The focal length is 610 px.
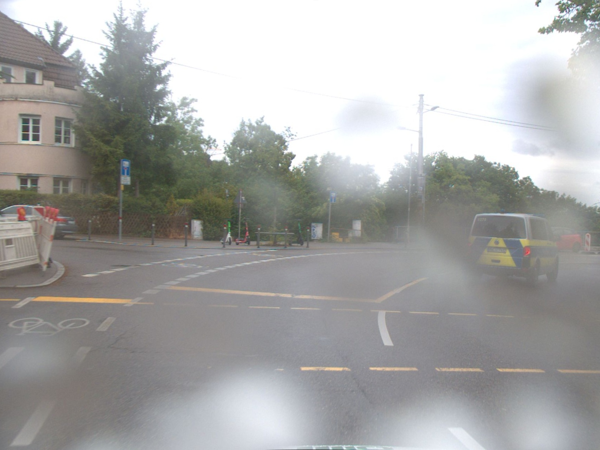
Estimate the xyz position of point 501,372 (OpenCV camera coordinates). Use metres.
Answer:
(2.17, 1.52, 6.50)

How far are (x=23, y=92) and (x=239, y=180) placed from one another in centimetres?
2170

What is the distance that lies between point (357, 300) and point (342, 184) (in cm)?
2898

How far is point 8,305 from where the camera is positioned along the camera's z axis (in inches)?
381

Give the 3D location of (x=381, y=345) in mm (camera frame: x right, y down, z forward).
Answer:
(1025, 1448, 7595)

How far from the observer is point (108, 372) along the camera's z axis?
5979 millimetres

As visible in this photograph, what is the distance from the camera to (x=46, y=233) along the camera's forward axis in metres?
15.0

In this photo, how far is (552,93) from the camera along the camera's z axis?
17.5m

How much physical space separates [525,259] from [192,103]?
45.6 metres

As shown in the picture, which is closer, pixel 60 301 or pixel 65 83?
pixel 60 301

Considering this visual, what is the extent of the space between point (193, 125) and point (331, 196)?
81.3ft

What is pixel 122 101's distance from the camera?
1309 inches

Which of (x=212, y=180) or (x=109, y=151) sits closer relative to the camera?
(x=109, y=151)

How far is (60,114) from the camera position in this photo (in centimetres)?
3330

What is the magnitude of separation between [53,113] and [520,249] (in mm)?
26447

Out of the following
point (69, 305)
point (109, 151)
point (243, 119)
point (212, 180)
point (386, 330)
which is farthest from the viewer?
point (243, 119)

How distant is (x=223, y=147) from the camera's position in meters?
58.2

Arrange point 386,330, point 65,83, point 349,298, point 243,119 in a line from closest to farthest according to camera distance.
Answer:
point 386,330
point 349,298
point 65,83
point 243,119

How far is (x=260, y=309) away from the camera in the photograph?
10.1 meters

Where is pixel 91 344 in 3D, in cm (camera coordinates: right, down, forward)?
(-243, 133, 714)

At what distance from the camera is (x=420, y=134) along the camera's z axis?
40.4m

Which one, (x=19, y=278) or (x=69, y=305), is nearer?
(x=69, y=305)

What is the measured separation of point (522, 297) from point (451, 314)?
410 cm
